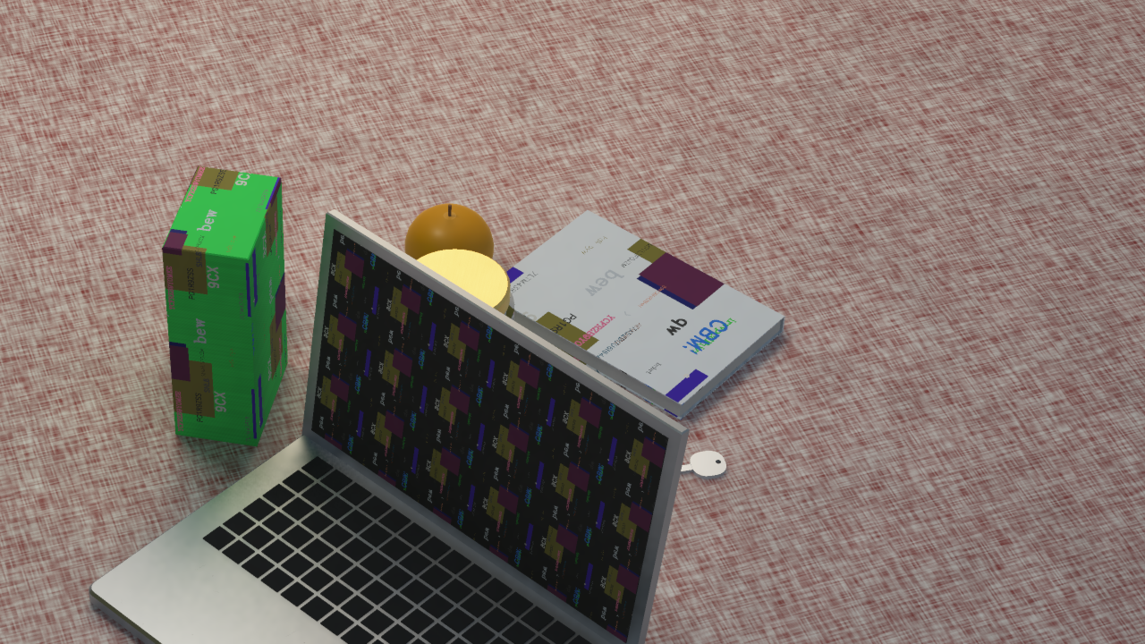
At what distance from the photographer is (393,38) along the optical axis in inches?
93.32

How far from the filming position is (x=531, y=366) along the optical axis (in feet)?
5.898

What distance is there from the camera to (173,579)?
1875 mm

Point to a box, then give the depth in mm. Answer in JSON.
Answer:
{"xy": [226, 305], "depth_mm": 1903}

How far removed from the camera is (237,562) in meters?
1.888

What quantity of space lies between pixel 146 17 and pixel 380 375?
1.993ft

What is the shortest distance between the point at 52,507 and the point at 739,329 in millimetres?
527

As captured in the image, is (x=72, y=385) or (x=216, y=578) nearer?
(x=216, y=578)

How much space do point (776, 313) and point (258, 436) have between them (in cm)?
40.5

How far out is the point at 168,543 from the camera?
1900mm

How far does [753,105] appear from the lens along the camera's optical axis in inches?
91.38

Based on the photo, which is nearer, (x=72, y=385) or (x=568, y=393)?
(x=568, y=393)

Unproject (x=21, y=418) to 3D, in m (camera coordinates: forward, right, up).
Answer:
(2.003, -0.399, -0.070)

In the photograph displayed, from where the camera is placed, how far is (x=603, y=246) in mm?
2150

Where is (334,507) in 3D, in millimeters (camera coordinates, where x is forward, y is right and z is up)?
(1931, -166, -130)

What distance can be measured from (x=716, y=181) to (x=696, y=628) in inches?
19.19

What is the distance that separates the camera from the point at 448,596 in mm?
1873

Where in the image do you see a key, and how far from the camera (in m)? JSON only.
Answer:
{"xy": [706, 465], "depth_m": 1.992}

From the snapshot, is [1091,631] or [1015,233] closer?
[1091,631]
